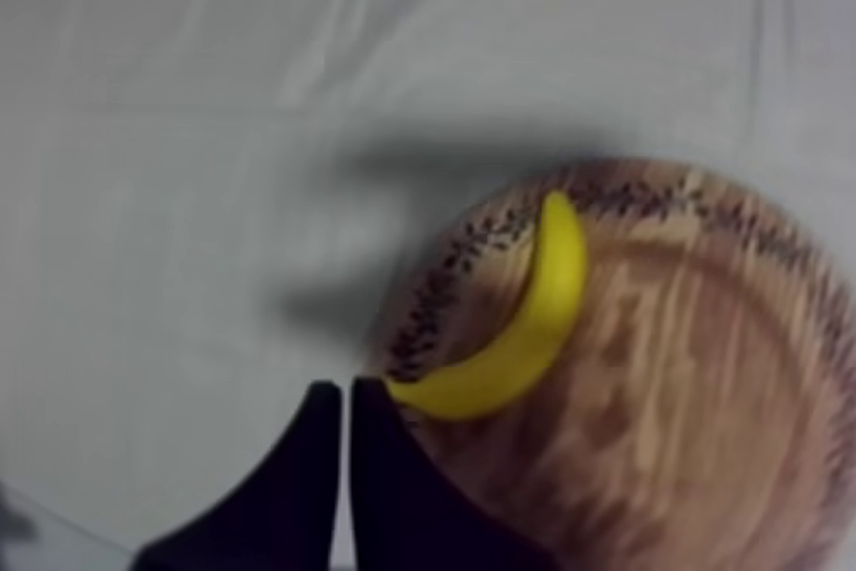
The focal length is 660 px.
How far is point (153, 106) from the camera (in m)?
0.461
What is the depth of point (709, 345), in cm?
33.3
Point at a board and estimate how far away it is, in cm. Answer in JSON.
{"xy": [698, 410], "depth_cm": 33.2}
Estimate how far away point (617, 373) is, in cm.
34.9
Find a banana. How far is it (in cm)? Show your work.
Location: (510, 332)
Edge pixels: (431, 417), (585, 238)
Apparent size = sqrt((585 - 431)^2 + (417 - 238)^2) = 236 px
Real size: about 12.7 cm
Distance = focal length * real size / apparent size = 660 * 12.7 / 236 = 35.5 cm
